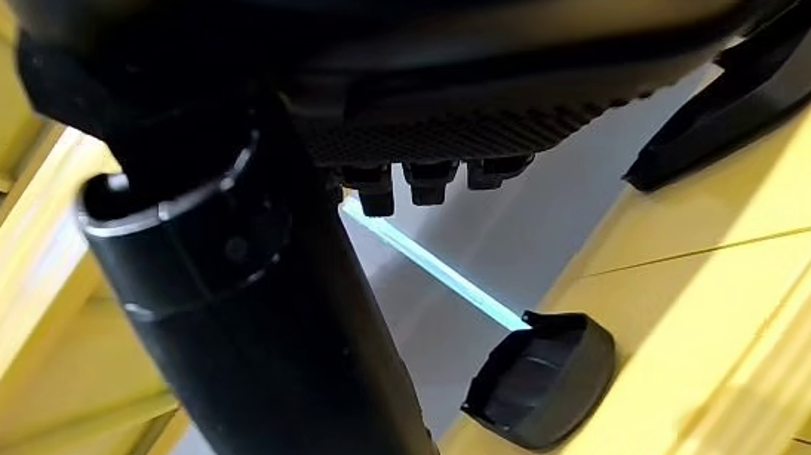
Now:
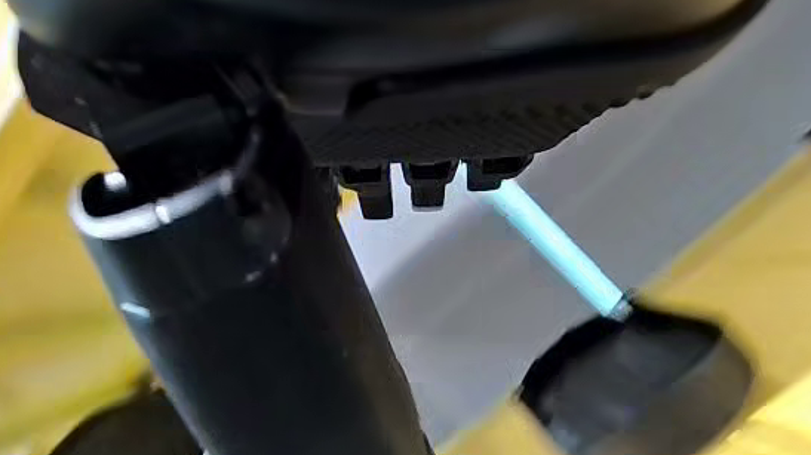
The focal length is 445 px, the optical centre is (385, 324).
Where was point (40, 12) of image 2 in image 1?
on the gripper
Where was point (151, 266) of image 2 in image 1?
on the gripper
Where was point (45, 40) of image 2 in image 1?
on the gripper
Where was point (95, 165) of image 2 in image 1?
hidden
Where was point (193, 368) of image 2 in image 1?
on the gripper
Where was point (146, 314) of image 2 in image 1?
on the gripper
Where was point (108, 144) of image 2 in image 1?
on the gripper
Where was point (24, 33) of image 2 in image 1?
on the gripper
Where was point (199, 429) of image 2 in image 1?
on the gripper
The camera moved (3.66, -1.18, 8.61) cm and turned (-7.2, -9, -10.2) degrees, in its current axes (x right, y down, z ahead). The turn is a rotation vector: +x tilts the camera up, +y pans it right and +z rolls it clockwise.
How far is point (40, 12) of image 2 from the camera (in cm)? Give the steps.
In image 1: it moves with the camera, so can't triangulate
Estimated depth ≈ 4.5 cm
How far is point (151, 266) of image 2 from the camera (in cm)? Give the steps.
In image 1: it moves with the camera, so can't triangulate
Estimated depth ≈ 5.0 cm
